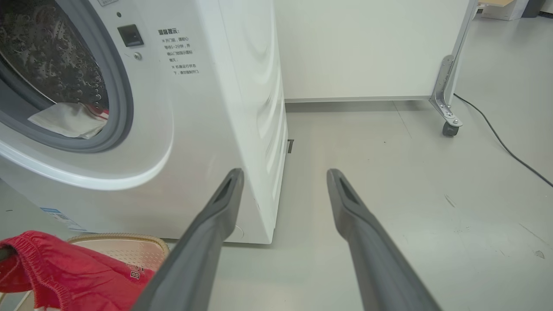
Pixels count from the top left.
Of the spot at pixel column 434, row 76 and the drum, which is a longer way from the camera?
The spot at pixel column 434, row 76

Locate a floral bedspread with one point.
No floral bedspread visible

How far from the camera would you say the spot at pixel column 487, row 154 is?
About 26.7 in

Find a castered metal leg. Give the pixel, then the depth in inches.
column 448, row 112, 30.6 in

